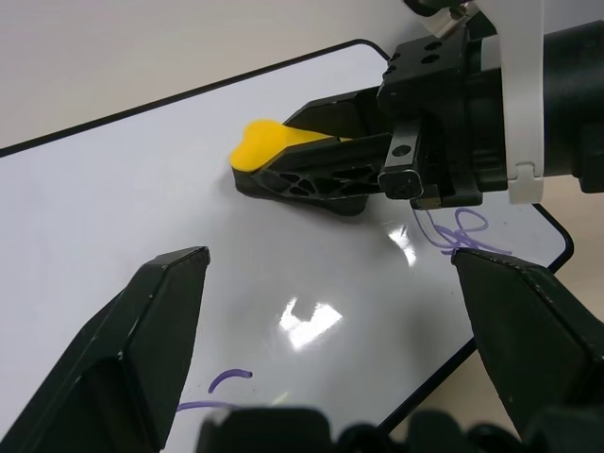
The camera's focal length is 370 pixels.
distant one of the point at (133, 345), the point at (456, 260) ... the point at (456, 260)
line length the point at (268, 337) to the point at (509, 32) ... 0.129 m
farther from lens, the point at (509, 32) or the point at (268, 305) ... the point at (268, 305)
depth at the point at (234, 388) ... 0.137 m
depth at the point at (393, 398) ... 0.143 m
